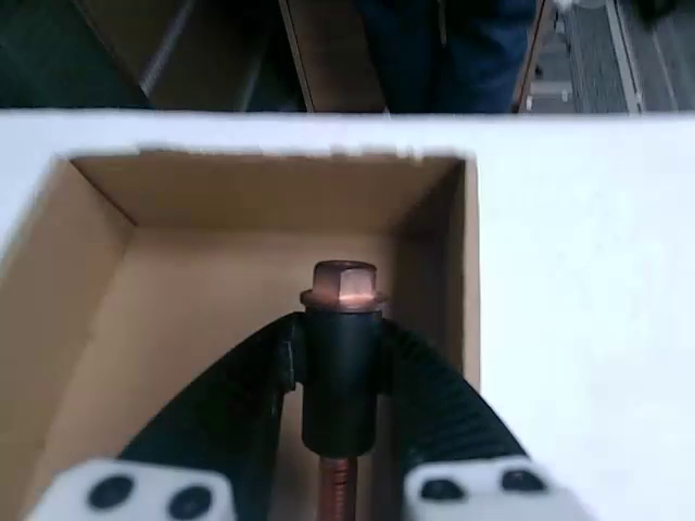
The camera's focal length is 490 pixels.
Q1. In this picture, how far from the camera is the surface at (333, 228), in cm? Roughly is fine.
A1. Somewhere near 25 centimeters.

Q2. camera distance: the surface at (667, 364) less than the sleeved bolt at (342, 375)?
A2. nope

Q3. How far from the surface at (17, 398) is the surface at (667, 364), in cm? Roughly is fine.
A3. approx 27 centimeters

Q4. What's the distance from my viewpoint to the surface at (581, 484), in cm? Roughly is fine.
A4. The surface at (581, 484) sits about 18 centimeters away.

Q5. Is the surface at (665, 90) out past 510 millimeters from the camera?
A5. yep

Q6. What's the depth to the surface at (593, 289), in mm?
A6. Depth: 216 millimeters.

